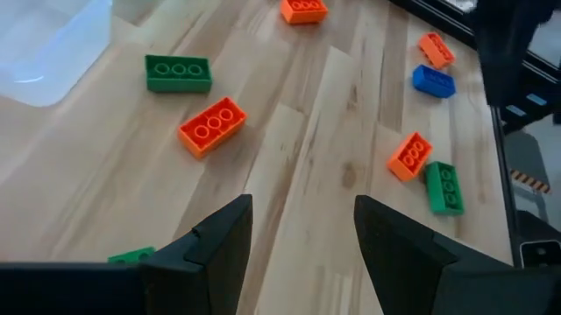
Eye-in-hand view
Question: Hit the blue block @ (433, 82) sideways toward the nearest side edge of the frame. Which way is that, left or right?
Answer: right

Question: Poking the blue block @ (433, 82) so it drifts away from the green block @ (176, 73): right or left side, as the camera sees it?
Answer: left

